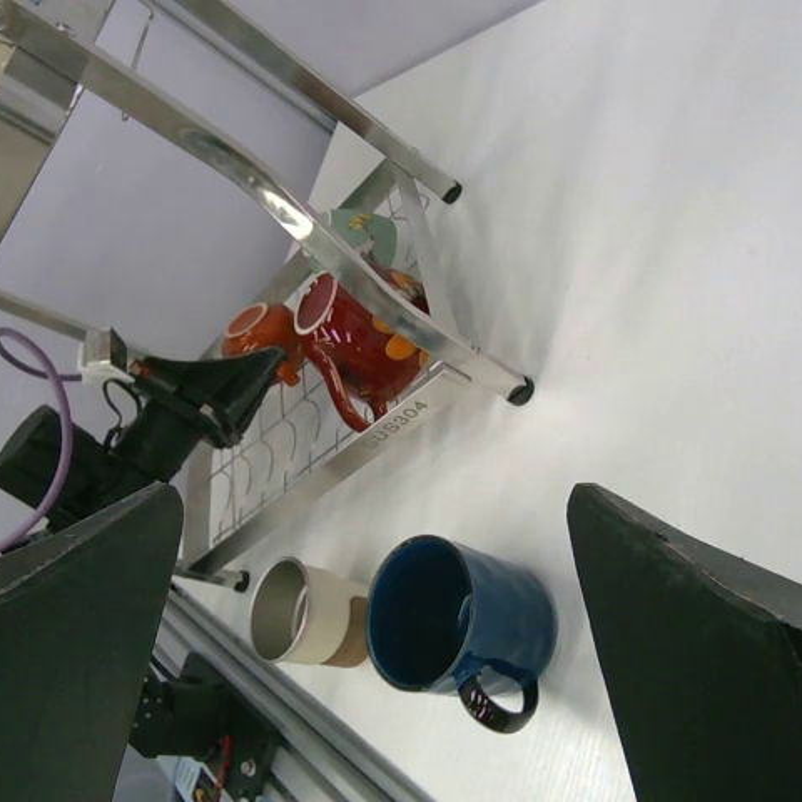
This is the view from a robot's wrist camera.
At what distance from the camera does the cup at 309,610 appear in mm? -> Around 462 millimetres.
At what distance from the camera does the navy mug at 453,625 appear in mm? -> Around 447 millimetres.
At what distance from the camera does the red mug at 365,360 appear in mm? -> Around 500 millimetres.
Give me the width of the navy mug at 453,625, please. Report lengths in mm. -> Around 80 millimetres.
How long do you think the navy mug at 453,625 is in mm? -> Around 115 millimetres.
